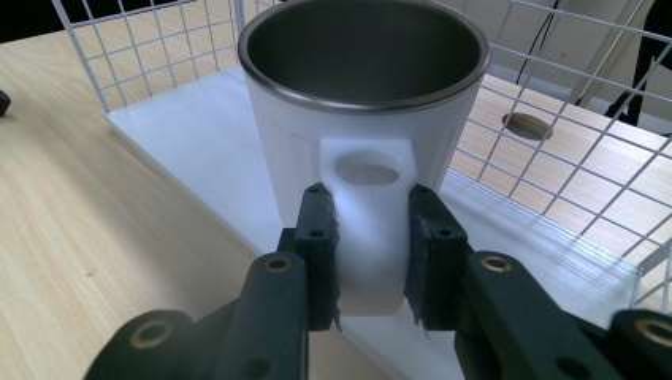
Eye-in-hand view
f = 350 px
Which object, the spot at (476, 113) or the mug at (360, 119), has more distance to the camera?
The more distant is the spot at (476, 113).
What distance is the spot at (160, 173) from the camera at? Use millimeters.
It's 276 mm away.
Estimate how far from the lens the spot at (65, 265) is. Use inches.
The spot at (65, 265) sits about 8.3 in away.
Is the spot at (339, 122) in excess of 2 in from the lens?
Yes.
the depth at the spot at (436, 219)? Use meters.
Roughly 0.073 m.
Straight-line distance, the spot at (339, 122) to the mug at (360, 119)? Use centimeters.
They're about 0.5 cm apart.
